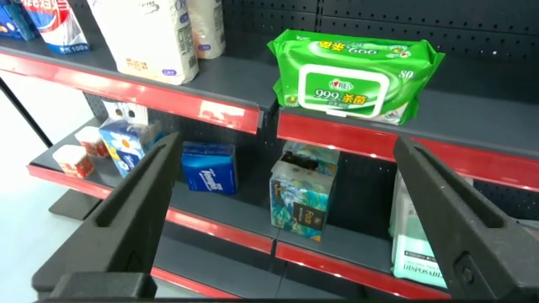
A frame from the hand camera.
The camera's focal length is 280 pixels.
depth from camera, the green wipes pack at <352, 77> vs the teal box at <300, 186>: closer
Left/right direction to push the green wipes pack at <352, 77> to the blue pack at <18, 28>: left.
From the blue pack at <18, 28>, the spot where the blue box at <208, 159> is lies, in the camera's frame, 38.8 cm to the right, 28.8 cm down and 12.5 cm forward.
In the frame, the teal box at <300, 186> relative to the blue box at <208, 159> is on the right.
